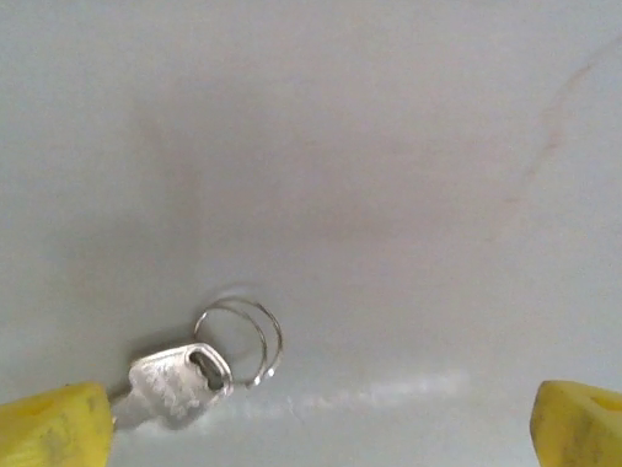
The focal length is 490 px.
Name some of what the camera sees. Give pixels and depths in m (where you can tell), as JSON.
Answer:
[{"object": "double wire ring", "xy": [241, 337]}, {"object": "key", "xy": [175, 382], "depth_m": 0.123}]

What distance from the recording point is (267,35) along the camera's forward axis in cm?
11.0

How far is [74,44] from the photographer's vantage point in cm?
10.2

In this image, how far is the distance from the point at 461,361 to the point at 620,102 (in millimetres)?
86

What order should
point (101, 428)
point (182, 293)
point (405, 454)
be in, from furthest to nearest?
point (405, 454) > point (182, 293) > point (101, 428)

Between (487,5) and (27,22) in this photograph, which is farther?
(487,5)

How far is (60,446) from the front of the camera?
7.9 cm

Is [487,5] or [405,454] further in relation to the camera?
[405,454]

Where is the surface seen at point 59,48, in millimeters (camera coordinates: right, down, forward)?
(-53, -39, 101)

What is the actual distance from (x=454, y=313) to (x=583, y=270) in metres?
0.04

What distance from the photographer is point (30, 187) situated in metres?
0.11

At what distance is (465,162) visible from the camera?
0.13 meters

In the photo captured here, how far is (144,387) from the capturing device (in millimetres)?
121

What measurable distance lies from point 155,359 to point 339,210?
0.06m

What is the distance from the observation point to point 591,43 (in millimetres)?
128

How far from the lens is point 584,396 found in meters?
0.08

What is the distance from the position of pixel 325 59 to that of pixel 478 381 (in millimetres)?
101

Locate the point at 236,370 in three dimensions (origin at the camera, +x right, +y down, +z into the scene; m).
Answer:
(-0.019, 0.036, 0.126)
